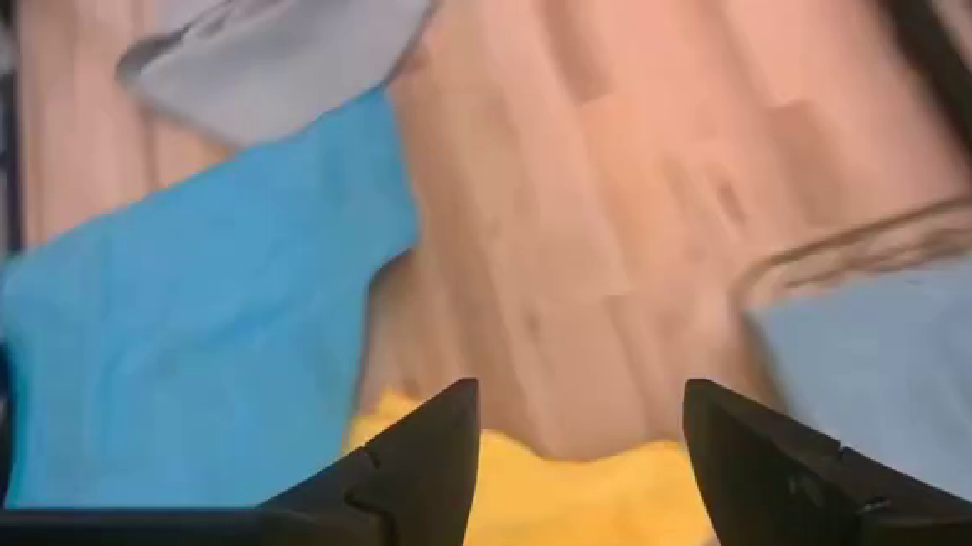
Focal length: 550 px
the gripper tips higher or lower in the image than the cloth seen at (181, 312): lower
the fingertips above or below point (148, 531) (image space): above
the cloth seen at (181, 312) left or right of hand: left
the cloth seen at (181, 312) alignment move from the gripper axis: 29 cm to the left, 10 cm down
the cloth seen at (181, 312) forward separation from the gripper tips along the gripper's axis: 31 cm
